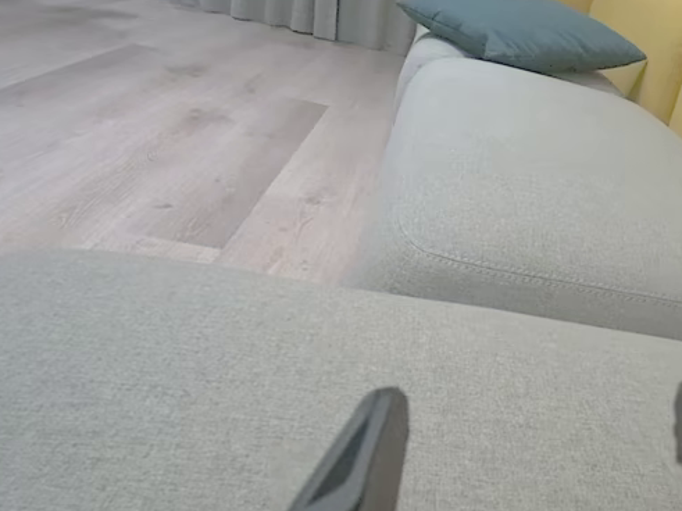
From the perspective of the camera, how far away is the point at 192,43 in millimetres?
2945

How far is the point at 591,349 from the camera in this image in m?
0.40

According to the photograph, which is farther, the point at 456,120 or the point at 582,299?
the point at 456,120

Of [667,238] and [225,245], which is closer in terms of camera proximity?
[667,238]

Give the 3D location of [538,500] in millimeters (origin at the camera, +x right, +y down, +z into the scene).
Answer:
(78, 100, 260)

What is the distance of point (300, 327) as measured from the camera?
39.2 centimetres

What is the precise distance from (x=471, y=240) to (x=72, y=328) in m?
0.35

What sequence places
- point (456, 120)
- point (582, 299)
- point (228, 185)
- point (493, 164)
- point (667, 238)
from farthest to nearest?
point (228, 185) → point (456, 120) → point (493, 164) → point (667, 238) → point (582, 299)

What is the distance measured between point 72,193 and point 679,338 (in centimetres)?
120.9

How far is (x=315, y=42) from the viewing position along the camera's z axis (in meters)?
3.52

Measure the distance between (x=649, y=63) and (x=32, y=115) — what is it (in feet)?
4.91

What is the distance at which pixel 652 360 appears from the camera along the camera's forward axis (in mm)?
392

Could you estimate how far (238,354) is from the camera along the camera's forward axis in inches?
14.03

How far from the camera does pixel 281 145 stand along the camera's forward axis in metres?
1.95

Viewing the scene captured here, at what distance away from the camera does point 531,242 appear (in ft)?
2.04

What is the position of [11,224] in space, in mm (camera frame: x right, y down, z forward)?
(-529, -44, 1319)

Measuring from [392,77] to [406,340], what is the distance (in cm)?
278.6

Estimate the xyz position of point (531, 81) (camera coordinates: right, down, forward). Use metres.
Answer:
(0.386, -0.363, 1.401)

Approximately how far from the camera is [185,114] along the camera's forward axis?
206.0 centimetres

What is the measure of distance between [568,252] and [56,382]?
438 millimetres

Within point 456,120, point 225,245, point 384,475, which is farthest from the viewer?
point 225,245

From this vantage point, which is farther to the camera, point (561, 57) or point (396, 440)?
point (561, 57)

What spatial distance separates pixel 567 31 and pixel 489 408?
1.55 meters
